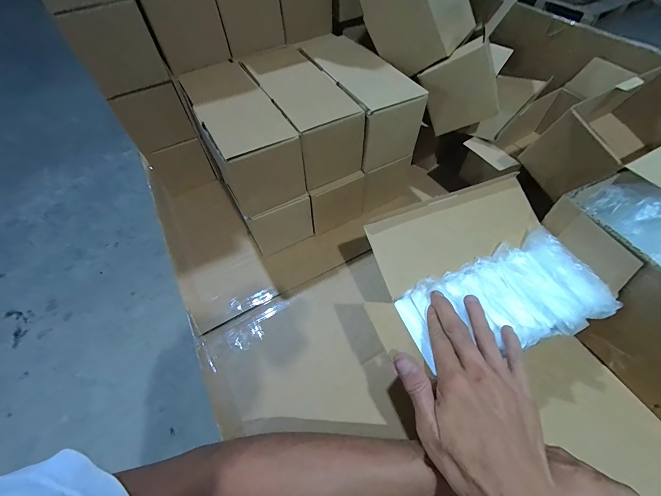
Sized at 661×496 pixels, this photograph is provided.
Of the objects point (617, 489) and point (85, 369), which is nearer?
point (617, 489)

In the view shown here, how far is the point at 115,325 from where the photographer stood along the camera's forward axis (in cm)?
122.5

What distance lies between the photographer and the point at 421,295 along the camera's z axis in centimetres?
32.8

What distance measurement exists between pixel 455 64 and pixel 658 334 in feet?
1.286

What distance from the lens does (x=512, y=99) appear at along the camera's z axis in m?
0.526

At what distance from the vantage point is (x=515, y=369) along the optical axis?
257mm

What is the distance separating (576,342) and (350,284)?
0.970 ft

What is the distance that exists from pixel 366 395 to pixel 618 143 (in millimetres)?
521

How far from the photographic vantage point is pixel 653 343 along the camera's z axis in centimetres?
30.5

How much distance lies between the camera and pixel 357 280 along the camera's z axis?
1.520ft

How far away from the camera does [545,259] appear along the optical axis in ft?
1.088

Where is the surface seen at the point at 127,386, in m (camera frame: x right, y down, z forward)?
(-0.753, 0.513, 1.096)

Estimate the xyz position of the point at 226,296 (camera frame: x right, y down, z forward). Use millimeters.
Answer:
(-154, 72, 439)

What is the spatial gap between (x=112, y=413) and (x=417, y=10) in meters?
1.420

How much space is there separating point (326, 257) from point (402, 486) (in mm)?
296

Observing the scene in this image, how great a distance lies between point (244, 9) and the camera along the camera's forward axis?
43.5 cm

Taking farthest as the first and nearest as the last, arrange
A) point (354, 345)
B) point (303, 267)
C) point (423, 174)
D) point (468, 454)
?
point (423, 174), point (303, 267), point (354, 345), point (468, 454)

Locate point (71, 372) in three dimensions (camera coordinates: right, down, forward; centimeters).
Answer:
(-97.1, 46.9, 110.9)

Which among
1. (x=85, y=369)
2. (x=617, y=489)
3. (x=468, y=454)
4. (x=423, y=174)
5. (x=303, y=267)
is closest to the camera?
(x=468, y=454)

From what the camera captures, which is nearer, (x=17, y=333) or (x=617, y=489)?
(x=617, y=489)

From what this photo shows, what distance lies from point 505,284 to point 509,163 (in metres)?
0.209

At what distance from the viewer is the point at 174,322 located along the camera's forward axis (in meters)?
1.239

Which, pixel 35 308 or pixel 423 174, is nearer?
pixel 423 174
